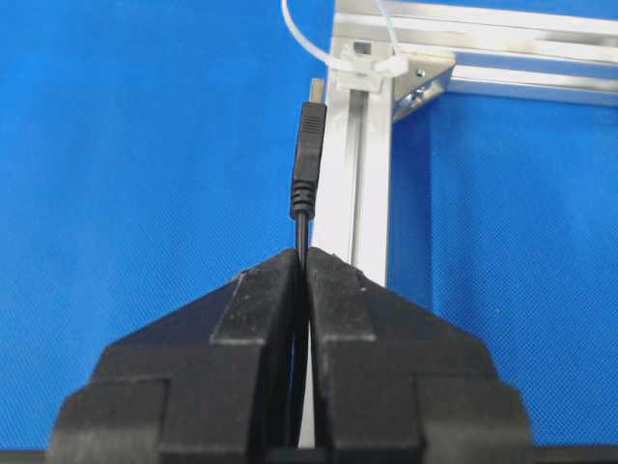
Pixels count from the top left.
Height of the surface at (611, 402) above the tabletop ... 0.0 centimetres
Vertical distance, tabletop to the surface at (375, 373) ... 16.8 centimetres
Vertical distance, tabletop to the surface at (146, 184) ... 0.0 centimetres
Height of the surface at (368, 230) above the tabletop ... 2.5 centimetres
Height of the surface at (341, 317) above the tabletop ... 15.5 centimetres
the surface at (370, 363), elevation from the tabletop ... 16.7 centimetres
